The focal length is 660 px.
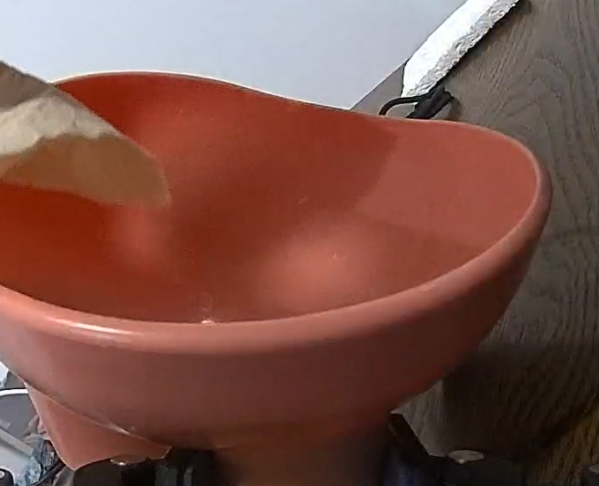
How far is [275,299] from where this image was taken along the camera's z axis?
18.9 cm

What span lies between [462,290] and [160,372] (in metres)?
0.045

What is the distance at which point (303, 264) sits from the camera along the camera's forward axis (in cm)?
19.0

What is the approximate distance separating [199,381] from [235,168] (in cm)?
11.4

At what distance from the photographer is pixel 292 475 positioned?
115 mm

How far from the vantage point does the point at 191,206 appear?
193 millimetres

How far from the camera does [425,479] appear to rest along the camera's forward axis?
0.103 metres

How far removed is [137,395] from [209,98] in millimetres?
120

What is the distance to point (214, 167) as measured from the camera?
0.194 metres

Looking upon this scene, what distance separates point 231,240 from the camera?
7.60 inches

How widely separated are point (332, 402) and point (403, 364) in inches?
0.47

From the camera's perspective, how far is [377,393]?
3.84 inches

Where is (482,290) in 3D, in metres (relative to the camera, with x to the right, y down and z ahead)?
(0.028, 0.007, 0.099)

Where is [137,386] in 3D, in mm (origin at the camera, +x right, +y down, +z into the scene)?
(-23, 20, 90)

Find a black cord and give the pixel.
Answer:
(425,106)
